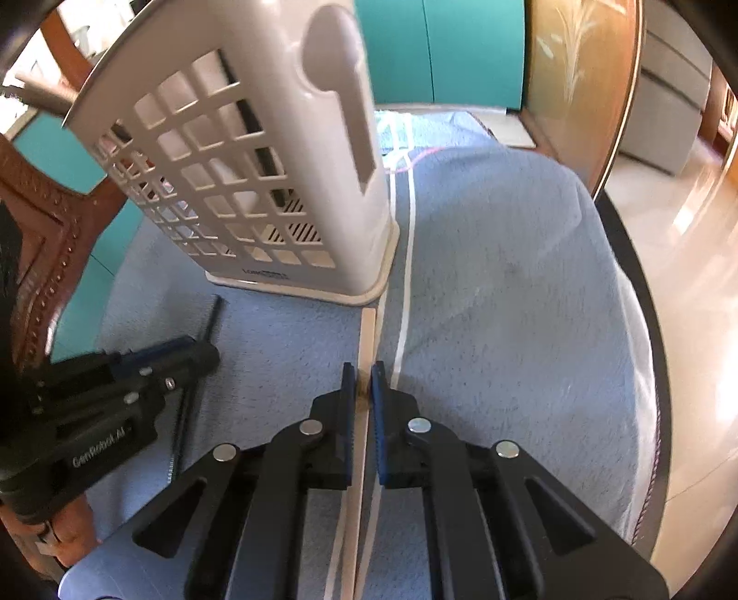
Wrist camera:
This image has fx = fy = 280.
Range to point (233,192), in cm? About 9 centimetres.
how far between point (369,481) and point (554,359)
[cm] It comes to 10 centimetres.
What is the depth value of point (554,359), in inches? Roughly 4 inches from the viewpoint.
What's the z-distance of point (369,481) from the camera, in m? I'd say 0.10 metres.
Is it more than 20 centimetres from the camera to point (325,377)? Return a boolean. False
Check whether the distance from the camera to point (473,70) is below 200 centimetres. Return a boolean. True
